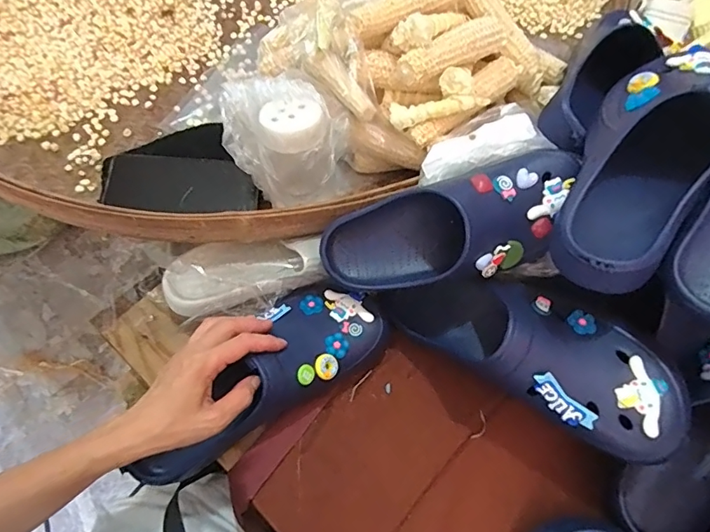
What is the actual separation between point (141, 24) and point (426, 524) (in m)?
0.764

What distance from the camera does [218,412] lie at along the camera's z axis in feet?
1.349

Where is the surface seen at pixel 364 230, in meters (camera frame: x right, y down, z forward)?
(0.010, -0.037, 0.490)

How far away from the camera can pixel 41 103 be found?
64.9 cm

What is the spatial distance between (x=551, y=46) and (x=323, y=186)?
1.482 ft

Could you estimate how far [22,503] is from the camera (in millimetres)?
364

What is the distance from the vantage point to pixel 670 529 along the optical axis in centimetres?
47.2

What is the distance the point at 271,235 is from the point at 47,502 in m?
0.299

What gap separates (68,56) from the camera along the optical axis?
66.6 centimetres

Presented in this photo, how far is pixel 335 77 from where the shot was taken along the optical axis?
1.730 ft

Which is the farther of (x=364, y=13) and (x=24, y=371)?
(x=24, y=371)

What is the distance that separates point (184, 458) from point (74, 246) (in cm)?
113.1

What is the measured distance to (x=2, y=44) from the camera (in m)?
0.687

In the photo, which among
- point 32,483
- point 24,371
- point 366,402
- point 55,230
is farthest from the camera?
point 55,230

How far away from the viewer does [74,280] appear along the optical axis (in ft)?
4.262

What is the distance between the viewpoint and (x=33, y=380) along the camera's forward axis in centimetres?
120.3

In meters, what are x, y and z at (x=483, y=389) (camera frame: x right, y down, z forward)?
(0.146, 0.140, 0.550)

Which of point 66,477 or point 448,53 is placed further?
point 448,53

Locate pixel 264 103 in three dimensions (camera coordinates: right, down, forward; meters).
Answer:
(-0.092, -0.166, 0.482)

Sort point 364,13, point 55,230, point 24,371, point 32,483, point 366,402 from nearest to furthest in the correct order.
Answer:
point 32,483, point 364,13, point 366,402, point 24,371, point 55,230

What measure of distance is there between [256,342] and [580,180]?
0.317 meters

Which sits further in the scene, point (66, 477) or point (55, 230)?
point (55, 230)

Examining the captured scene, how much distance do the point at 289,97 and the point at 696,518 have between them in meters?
0.572
